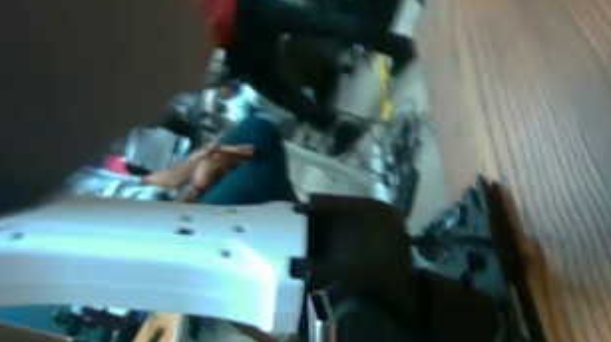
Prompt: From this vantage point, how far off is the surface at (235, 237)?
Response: Estimated at 35.3 centimetres.

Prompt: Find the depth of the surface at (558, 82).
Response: About 51.1 centimetres from the camera.

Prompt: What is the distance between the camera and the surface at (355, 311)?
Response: Depth: 34.2 centimetres.

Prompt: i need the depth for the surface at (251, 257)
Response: Estimated at 34.7 centimetres.

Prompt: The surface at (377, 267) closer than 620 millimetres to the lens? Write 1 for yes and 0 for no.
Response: 1

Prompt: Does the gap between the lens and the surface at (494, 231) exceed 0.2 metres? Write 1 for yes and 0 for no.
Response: 1

